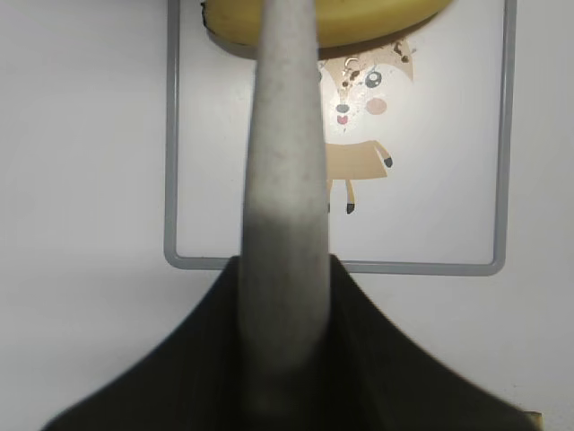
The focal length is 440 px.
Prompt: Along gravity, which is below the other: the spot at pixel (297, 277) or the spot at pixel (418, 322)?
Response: the spot at pixel (418, 322)

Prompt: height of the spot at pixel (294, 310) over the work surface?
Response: 21.3 cm

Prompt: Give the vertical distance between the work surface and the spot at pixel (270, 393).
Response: 21.4 cm

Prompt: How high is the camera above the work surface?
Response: 29.1 cm

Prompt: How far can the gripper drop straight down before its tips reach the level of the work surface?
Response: 17.2 cm

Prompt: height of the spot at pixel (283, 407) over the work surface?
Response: 21.5 cm

